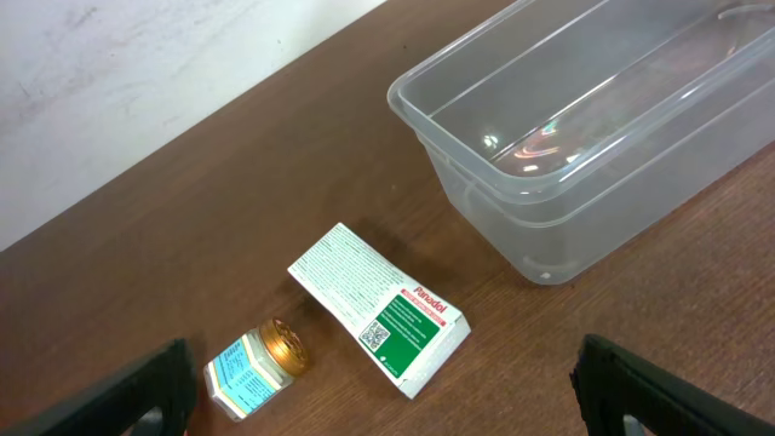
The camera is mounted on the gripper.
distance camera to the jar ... 22.3 cm
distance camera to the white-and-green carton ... 21.2 cm
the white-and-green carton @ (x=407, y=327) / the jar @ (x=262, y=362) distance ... 8.6 cm
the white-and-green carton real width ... 4.6 cm
